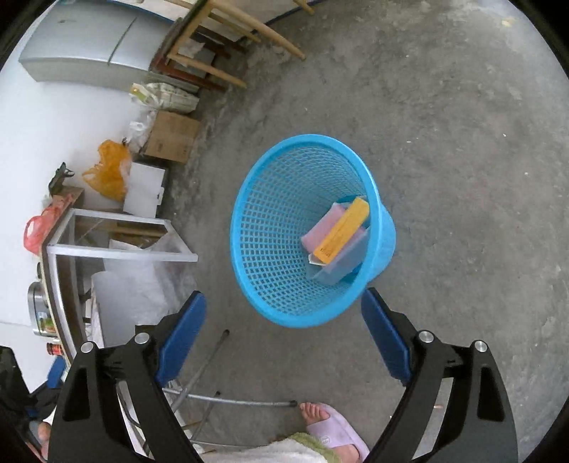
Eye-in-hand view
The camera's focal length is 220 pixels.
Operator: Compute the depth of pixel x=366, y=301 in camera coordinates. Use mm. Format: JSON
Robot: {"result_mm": 100}
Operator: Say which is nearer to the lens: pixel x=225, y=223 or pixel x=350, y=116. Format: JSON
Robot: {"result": "pixel x=350, y=116"}
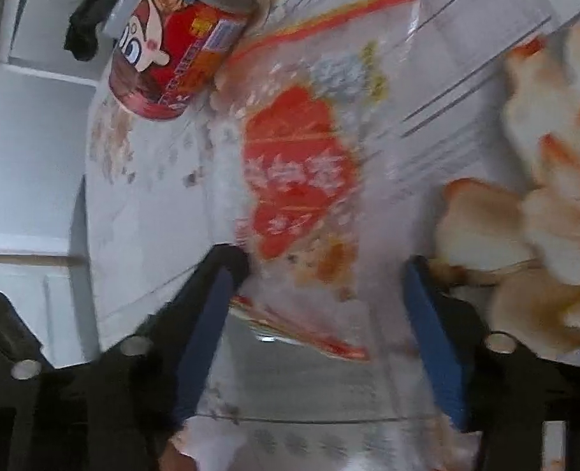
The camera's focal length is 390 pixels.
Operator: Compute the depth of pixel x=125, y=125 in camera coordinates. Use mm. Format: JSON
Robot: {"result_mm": 393}
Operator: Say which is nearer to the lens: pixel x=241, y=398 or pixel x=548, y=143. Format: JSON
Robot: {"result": "pixel x=548, y=143"}
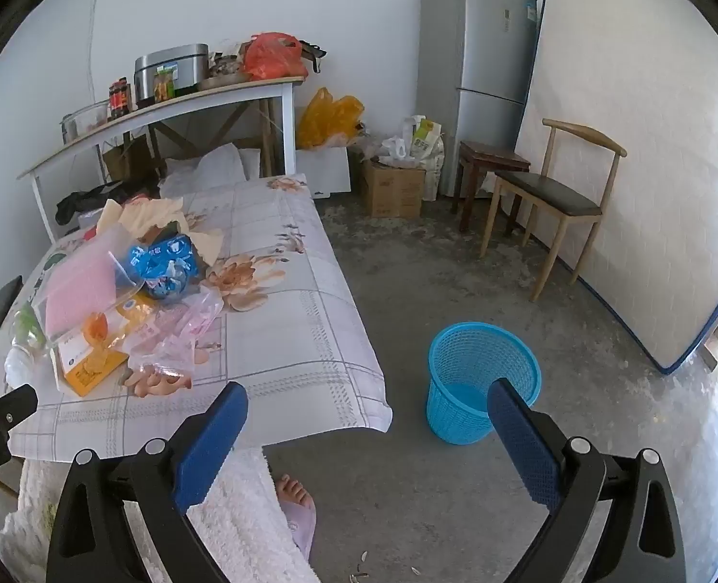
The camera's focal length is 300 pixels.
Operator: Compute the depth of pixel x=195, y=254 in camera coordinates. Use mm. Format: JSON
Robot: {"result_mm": 312}
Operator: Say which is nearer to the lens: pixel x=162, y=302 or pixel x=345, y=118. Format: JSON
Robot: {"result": "pixel x=162, y=302"}
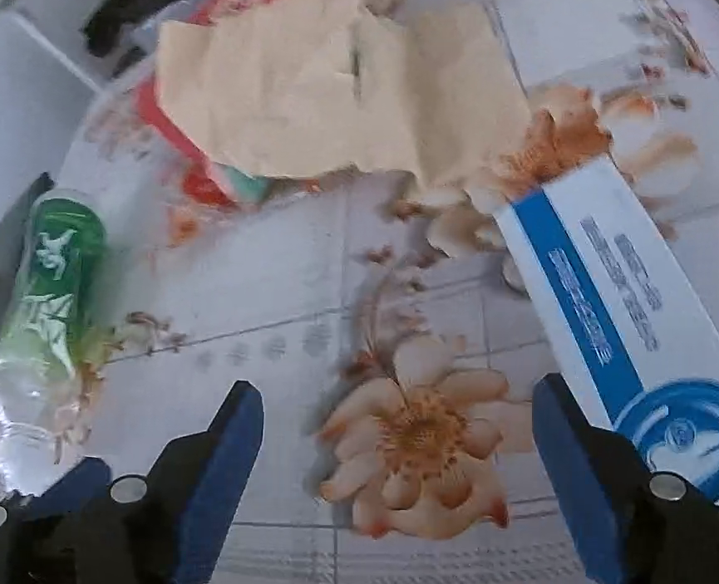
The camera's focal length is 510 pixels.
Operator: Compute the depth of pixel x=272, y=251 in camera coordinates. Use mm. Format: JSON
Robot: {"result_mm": 284}
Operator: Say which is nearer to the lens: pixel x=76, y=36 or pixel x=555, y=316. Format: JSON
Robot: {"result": "pixel x=555, y=316"}
